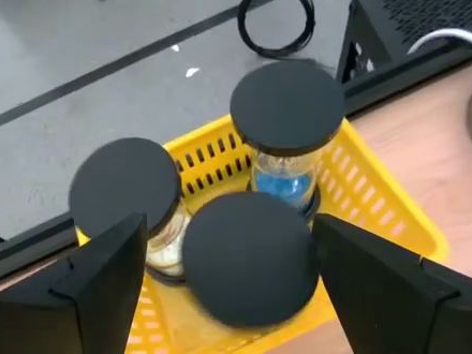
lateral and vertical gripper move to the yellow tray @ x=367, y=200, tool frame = 76 mm to the right, 22 mm down
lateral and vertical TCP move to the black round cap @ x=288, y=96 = 26 mm to the right, 34 mm up
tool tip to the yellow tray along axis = 63 mm
